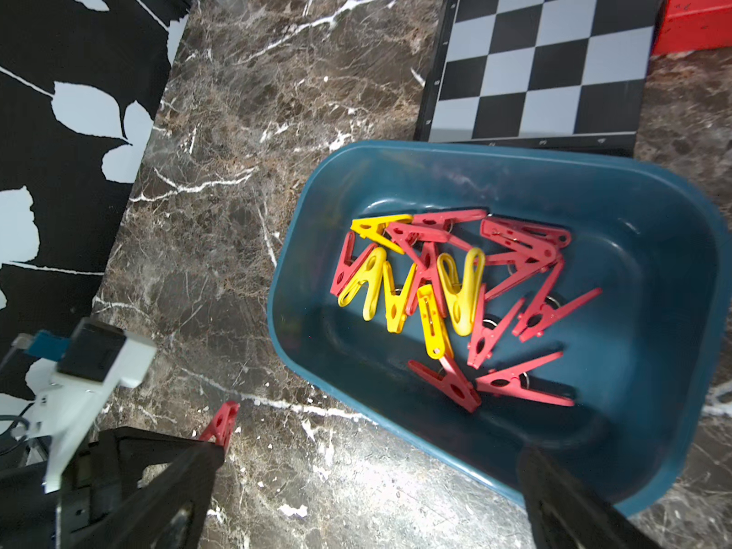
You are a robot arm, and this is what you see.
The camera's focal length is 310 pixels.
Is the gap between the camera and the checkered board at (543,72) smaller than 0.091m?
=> no
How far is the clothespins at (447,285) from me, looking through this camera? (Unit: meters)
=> 0.233m
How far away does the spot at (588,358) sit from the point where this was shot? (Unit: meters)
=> 0.195m
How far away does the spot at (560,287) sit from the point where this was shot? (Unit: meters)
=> 0.210m
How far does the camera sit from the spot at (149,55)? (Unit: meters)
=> 0.556m
